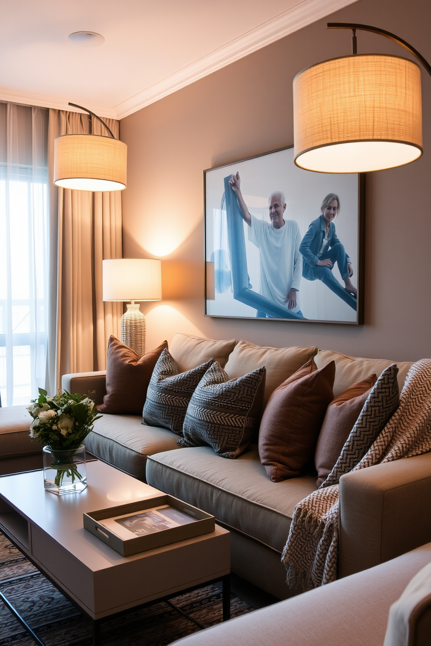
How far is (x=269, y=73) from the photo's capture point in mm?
3471

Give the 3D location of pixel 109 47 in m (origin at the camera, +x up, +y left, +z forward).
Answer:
(1.80, 0.69, 3.66)

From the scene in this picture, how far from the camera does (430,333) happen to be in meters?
2.65

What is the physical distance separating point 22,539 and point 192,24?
116 inches

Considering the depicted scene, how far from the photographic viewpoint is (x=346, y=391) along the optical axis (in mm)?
2314

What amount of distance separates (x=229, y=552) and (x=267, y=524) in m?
0.23

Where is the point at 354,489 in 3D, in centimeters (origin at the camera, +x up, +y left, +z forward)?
(-51, -42, 170)

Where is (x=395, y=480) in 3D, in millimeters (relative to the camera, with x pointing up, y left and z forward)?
(-480, -548, 1708)

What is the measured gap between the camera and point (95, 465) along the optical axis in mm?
2695

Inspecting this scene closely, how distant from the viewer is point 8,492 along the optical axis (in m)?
2.31

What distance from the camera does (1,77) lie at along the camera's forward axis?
4.17 metres

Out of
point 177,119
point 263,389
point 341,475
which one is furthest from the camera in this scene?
point 177,119

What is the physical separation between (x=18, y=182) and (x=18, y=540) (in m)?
3.24

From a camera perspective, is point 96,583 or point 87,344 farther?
point 87,344

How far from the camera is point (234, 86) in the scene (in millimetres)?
3752

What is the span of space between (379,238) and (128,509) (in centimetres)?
182

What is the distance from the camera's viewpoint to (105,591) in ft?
5.25

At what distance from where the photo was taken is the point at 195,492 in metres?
2.42

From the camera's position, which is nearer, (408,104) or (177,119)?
(408,104)

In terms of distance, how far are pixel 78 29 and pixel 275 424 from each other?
8.84 feet

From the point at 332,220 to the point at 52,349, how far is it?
8.86ft

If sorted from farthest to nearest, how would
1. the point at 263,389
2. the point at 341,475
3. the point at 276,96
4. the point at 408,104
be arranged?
the point at 276,96
the point at 263,389
the point at 341,475
the point at 408,104

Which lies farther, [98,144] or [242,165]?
[242,165]
